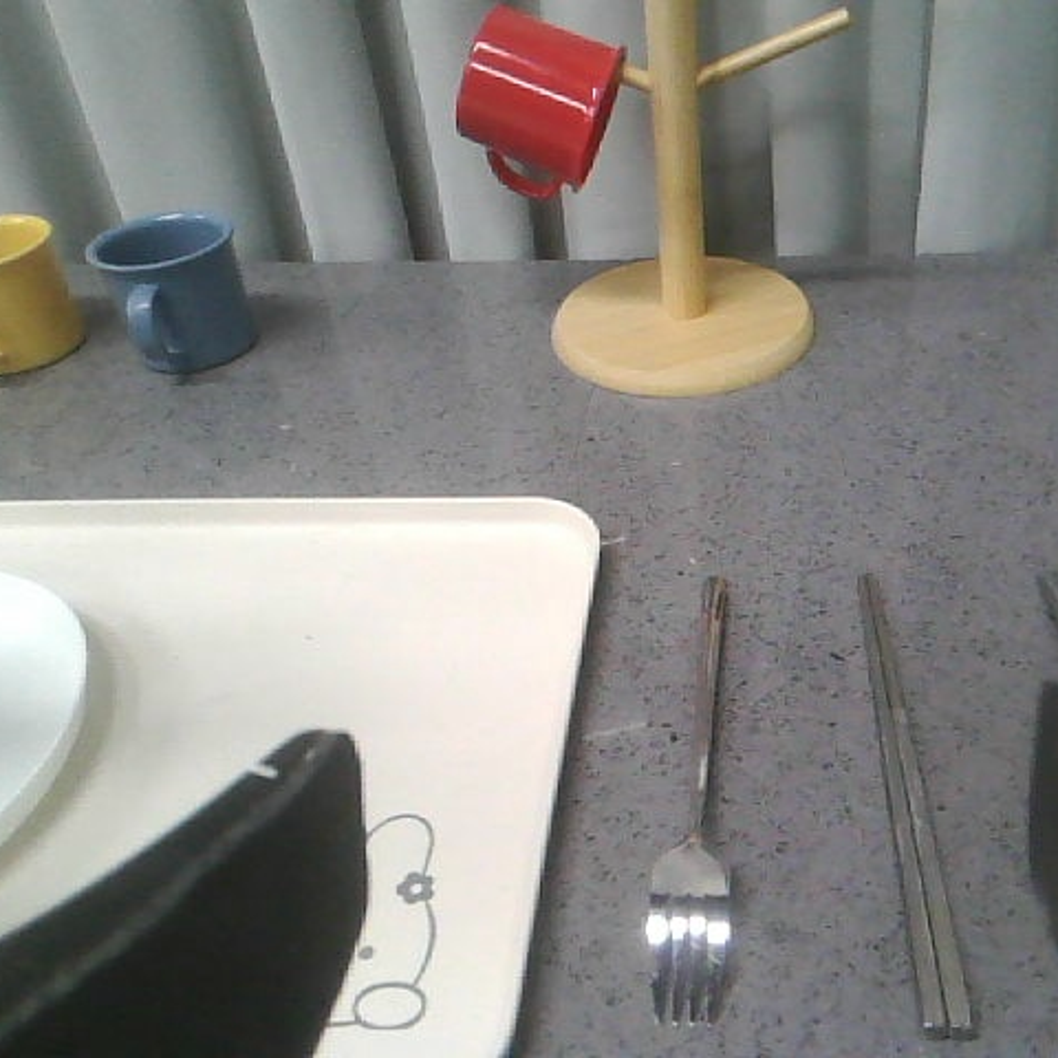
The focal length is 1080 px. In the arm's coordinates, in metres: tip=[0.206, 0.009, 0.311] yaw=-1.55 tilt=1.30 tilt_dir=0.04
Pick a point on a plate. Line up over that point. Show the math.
Plate: at (36, 644)
Where the gripper would land: below the image
Offset right in the image ≈ -0.268 m
Offset up in the image ≈ 0.231 m
Image right, in the arm's axes = (cos(yaw), sin(yaw)) = (cos(-1.55), sin(-1.55)) = (0.021, -1.000)
Image up, in the arm's axes = (-sin(yaw), cos(yaw)) = (1.000, 0.021)
Move = offset right × image right + offset up × image up = -0.268 × (0.021, -1.000) + 0.231 × (1.000, 0.021) = (0.225, 0.273) m
New position = tip + move = (0.206, 0.009) + (0.225, 0.273) = (0.431, 0.282) m
Length of the move = √(0.225² + 0.273²) = 0.354 m
Lined up already (within 0.02 m)? 0.354 ≥ 0.02, so no
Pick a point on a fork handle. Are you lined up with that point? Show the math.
Fork handle: at (717, 594)
Where the gripper would land: below the image
Offset right in the image ≈ -0.008 m
Offset up in the image ≈ 0.259 m
Image right, in the arm's axes = (cos(yaw), sin(yaw)) = (cos(-1.55), sin(-1.55)) = (0.021, -1.000)
Image up, in the arm's axes = (-sin(yaw), cos(yaw)) = (1.000, 0.021)
Move = offset right × image right + offset up × image up = -0.008 × (0.021, -1.000) + 0.259 × (1.000, 0.021) = (0.259, 0.013) m
New position = tip + move = (0.206, 0.009) + (0.259, 0.013) = (0.465, 0.022) m
Length of the move = √(0.259² + 0.013²) = 0.259 m
Lined up (within 0.02 m)? 0.259 ≥ 0.02, so no
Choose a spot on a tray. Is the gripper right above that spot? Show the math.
Tray: at (417, 627)
Where the gripper would land: below the image
Offset right in the image ≈ -0.128 m
Offset up in the image ≈ 0.245 m
Image right, in the arm's axes = (cos(yaw), sin(yaw)) = (cos(-1.55), sin(-1.55)) = (0.021, -1.000)
Image up, in the arm's axes = (-sin(yaw), cos(yaw)) = (1.000, 0.021)
Move = offset right × image right + offset up × image up = -0.128 × (0.021, -1.000) + 0.245 × (1.000, 0.021) = (0.242, 0.133) m
New position = tip + move = (0.206, 0.009) + (0.242, 0.133) = (0.448, 0.142) m
Length of the move = √(0.242² + 0.133²) = 0.276 m
Lined up (within 0.02 m)? 0.276 ≥ 0.02, so no
